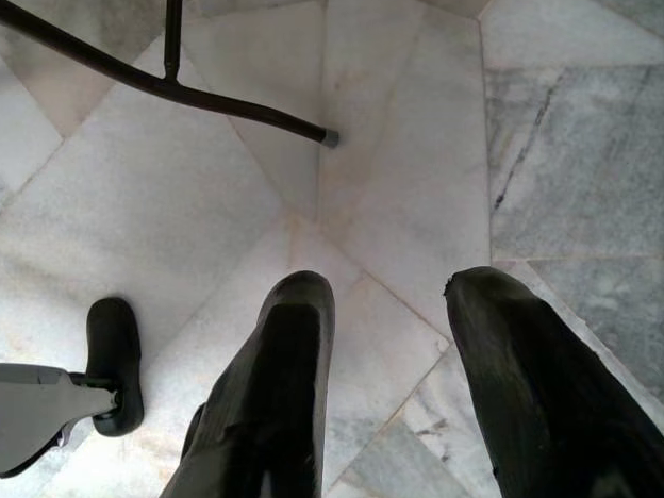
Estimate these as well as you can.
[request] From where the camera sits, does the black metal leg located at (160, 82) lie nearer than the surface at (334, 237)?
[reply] yep
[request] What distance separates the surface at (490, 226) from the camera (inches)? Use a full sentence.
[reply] From the viewpoint of this photo, the surface at (490, 226) is 25 in away.
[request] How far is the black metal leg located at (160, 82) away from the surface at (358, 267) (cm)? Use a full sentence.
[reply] Taking depth into account, the black metal leg located at (160, 82) and the surface at (358, 267) are 35 cm apart.
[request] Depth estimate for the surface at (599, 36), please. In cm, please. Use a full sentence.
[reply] The estimated depth of the surface at (599, 36) from the camera is 64 cm.
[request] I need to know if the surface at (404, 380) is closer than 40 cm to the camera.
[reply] nope
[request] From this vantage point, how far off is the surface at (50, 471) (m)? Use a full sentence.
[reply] The distance between the lens and the surface at (50, 471) is 0.65 m.
